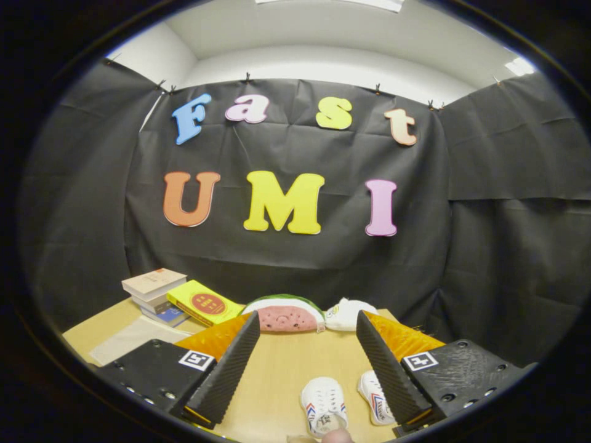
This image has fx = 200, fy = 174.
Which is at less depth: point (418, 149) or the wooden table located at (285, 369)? The wooden table located at (285, 369)
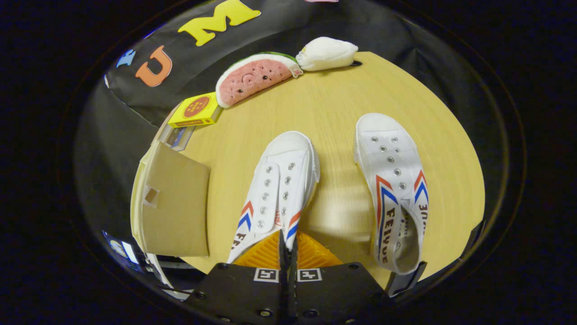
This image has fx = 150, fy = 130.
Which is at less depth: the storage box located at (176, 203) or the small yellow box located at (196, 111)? The storage box
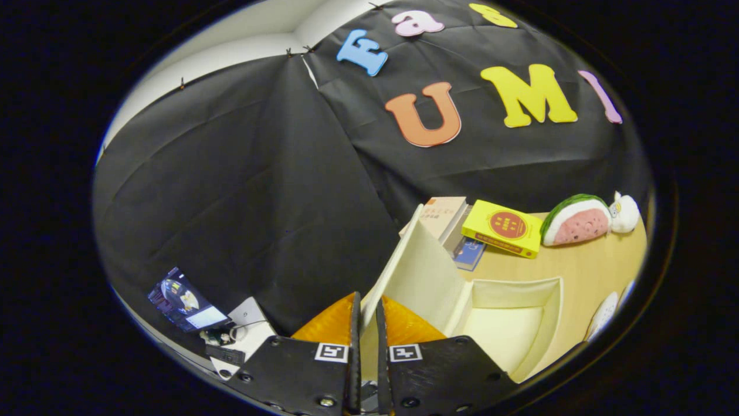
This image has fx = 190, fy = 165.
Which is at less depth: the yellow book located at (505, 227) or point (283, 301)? The yellow book located at (505, 227)
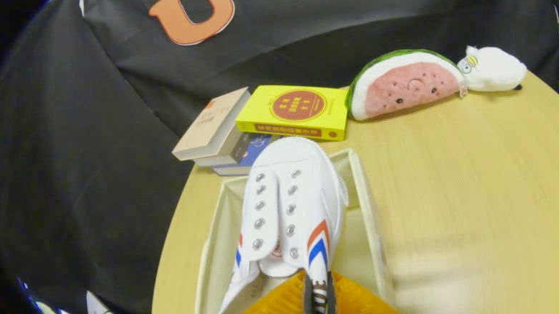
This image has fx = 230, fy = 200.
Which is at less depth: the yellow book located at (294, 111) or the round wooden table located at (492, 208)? The round wooden table
